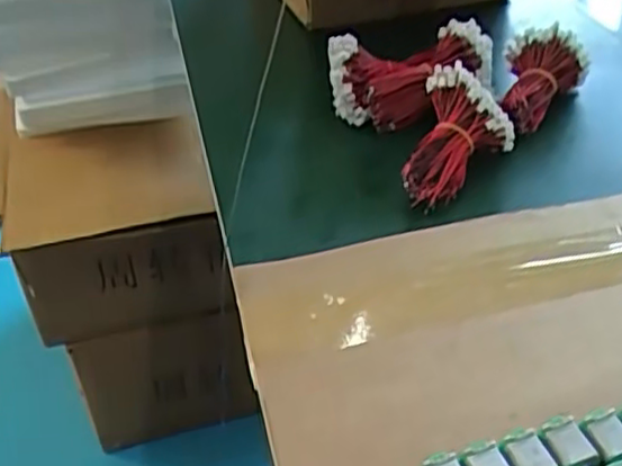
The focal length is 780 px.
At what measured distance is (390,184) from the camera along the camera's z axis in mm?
542

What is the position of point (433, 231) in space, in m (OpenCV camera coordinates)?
(0.078, -0.001, 0.492)

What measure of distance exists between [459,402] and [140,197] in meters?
0.882

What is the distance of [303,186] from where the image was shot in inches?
22.37

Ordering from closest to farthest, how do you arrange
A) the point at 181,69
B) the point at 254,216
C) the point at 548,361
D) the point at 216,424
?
1. the point at 548,361
2. the point at 254,216
3. the point at 181,69
4. the point at 216,424

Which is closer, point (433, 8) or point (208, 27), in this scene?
point (208, 27)

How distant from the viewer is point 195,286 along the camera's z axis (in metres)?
1.111

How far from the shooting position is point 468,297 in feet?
1.437

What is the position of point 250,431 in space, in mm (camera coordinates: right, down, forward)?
(-102, 335, 1294)

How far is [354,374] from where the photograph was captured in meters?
0.404

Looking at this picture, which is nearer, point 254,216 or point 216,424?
point 254,216

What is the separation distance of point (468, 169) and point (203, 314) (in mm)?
672

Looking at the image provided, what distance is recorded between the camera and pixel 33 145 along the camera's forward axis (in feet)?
3.649

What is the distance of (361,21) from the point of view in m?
0.767

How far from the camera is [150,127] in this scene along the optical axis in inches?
43.33

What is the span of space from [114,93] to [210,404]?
20.50 inches

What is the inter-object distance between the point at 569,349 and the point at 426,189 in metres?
0.155

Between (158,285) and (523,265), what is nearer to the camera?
(523,265)

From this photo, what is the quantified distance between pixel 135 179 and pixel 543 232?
0.790 metres

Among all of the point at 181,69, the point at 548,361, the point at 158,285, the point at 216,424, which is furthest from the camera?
the point at 216,424

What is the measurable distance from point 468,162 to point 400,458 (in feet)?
0.861

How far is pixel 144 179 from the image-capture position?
1.150m

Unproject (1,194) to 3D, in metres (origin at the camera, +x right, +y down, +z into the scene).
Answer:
(-0.471, -0.059, 1.197)
